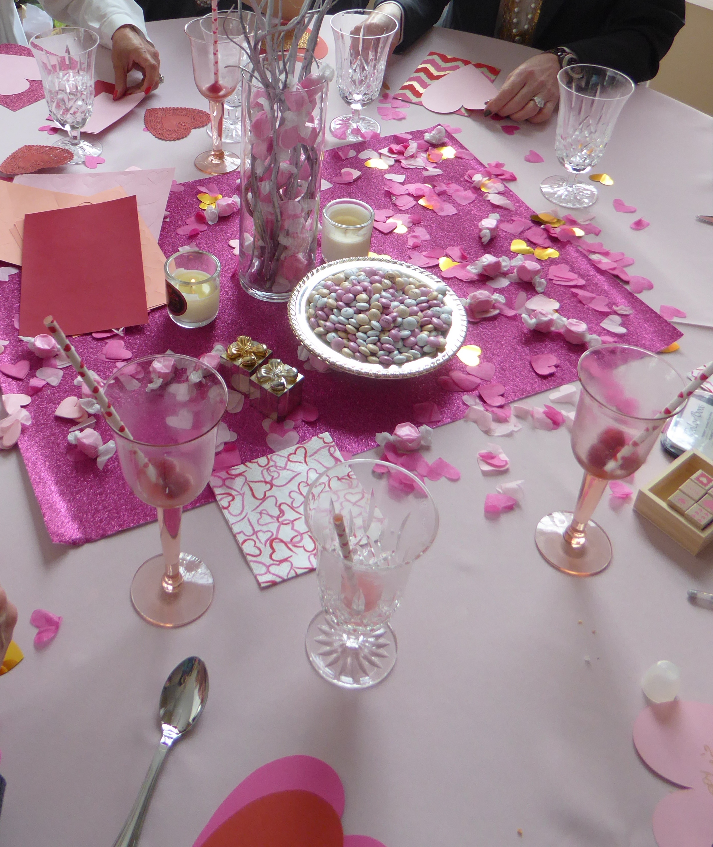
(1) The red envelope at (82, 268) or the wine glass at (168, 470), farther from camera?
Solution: red envelope
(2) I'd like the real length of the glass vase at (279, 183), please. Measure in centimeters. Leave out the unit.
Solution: 18.6
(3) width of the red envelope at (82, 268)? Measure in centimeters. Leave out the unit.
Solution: 14.0
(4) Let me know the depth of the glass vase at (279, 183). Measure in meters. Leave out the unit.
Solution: 0.877
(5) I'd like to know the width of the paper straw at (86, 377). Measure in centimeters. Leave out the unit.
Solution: 0.6
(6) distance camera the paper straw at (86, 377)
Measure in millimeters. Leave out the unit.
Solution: 635
